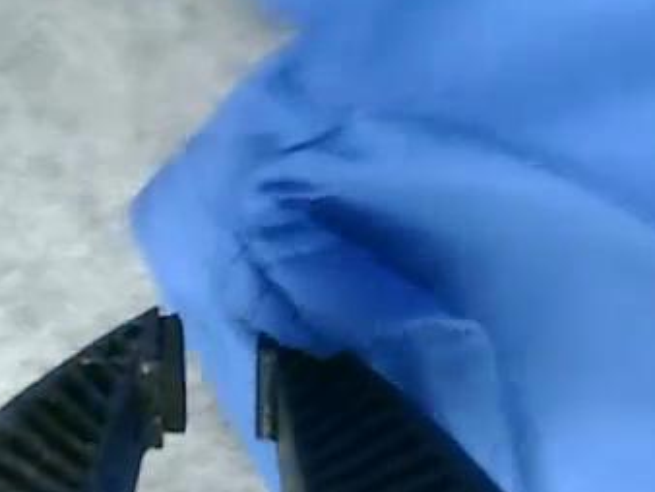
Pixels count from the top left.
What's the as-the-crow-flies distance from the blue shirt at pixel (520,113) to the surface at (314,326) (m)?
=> My estimate is 0.040 metres.
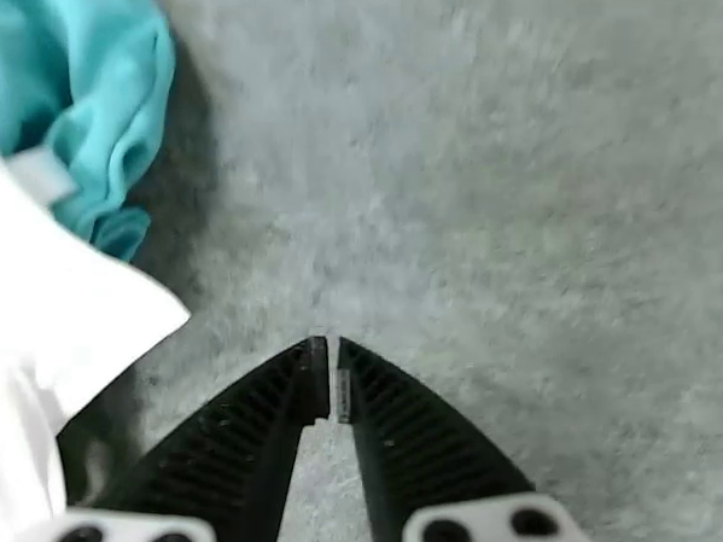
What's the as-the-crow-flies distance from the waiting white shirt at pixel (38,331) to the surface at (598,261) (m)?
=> My estimate is 0.187 metres.
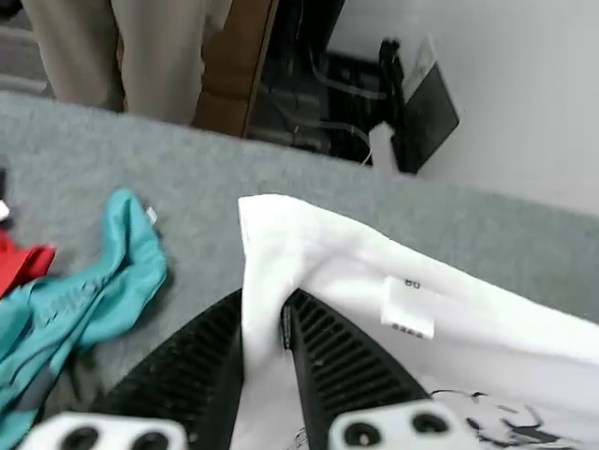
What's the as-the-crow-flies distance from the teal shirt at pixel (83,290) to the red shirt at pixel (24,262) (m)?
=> My estimate is 0.064 metres.
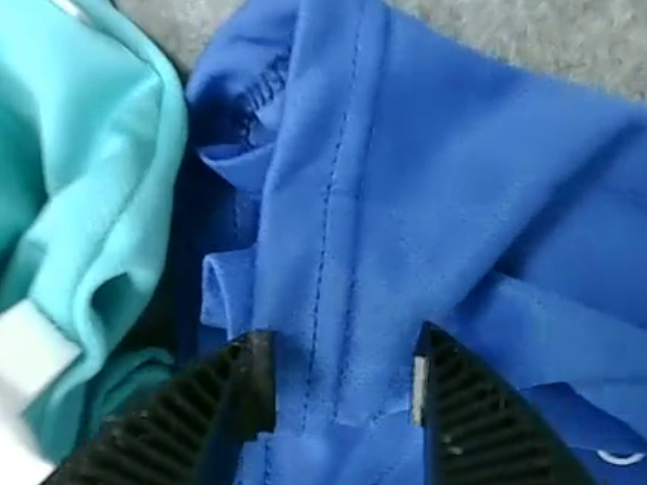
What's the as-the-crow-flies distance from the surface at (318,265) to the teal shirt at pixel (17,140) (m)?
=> My estimate is 0.069 metres.
